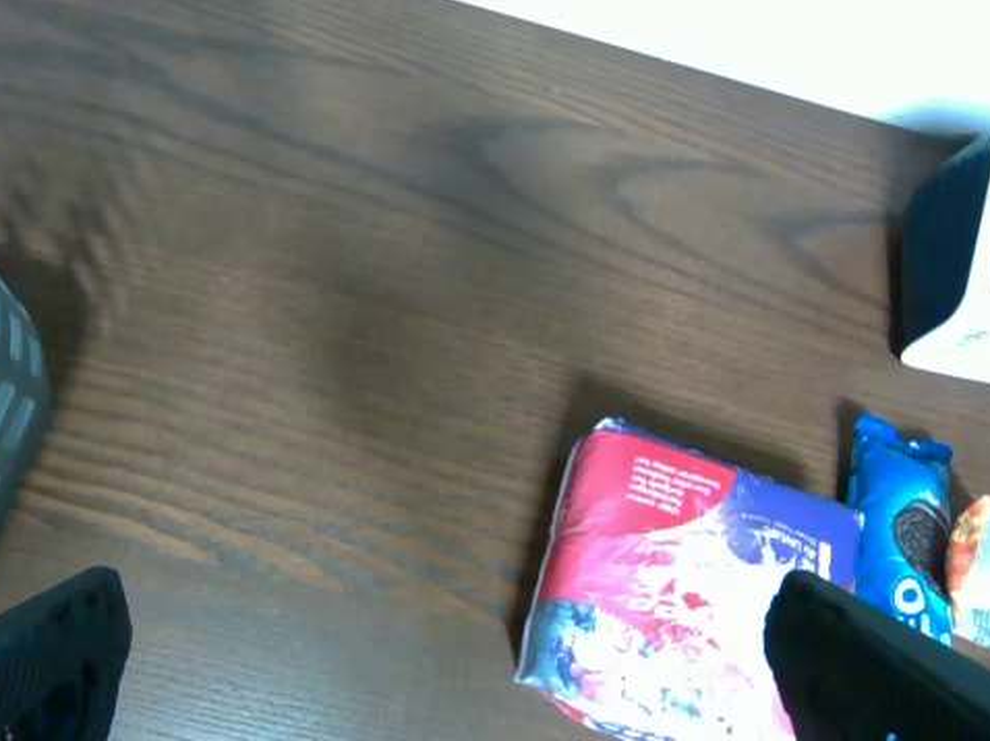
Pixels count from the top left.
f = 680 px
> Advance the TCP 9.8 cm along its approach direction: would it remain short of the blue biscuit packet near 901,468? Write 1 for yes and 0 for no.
1
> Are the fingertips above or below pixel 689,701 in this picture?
The fingertips appear above pixel 689,701 in the picture.
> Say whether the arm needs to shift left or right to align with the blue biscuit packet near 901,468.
From what I can see, right.
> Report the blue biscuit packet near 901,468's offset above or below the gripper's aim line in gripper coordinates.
It's 12.1 cm down in the gripper's frame.
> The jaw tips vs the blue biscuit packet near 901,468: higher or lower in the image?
In the image, the jaw tips appear lower than the blue biscuit packet near 901,468.
